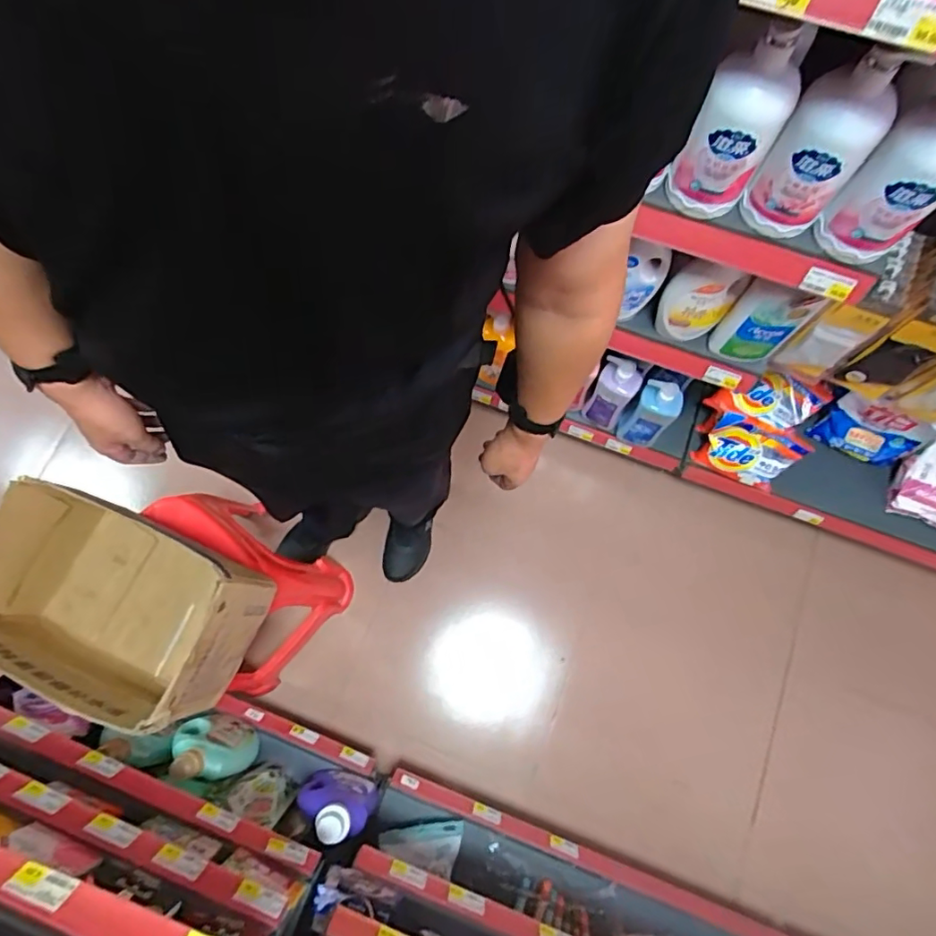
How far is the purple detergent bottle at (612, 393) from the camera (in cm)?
122.0
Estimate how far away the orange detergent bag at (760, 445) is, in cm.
127.7
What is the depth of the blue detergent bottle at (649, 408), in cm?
122.8
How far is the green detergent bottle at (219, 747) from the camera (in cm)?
105.9
